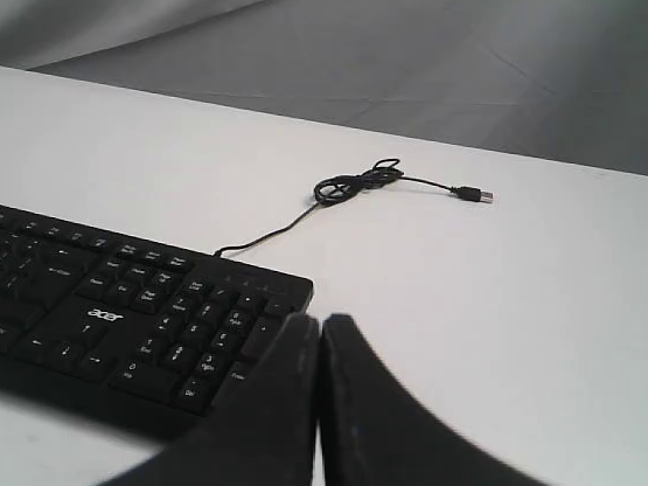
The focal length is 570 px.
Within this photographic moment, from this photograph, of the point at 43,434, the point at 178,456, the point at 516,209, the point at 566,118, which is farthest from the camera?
the point at 566,118

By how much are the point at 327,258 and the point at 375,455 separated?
39.7cm

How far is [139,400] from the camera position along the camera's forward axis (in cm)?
31.0

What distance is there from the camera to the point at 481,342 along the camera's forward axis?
0.401 m

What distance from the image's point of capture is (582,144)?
1.116 m

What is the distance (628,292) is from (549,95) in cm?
71.1

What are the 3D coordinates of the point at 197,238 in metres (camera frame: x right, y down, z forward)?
(-0.103, -0.003, 0.467)

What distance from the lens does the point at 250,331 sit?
0.357 meters

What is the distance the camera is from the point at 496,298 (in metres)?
0.444

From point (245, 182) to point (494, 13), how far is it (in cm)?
70.0

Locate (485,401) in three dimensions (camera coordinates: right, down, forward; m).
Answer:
(0.099, 0.097, 0.360)

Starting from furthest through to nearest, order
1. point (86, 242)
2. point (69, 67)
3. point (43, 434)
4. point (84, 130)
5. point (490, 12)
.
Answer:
1. point (69, 67)
2. point (490, 12)
3. point (84, 130)
4. point (86, 242)
5. point (43, 434)

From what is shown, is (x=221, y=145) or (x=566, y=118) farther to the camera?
(x=566, y=118)

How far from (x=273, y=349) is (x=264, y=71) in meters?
1.107

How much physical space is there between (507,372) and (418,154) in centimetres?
32.2

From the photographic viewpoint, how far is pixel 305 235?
48.7 cm

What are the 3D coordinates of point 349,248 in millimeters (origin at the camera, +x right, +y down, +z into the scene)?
(21, 4, 478)

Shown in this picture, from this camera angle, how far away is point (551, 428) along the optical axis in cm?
34.8

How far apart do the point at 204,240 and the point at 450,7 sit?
776mm

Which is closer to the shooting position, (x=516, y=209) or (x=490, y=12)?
(x=516, y=209)

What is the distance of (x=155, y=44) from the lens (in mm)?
1140

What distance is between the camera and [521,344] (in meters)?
0.405
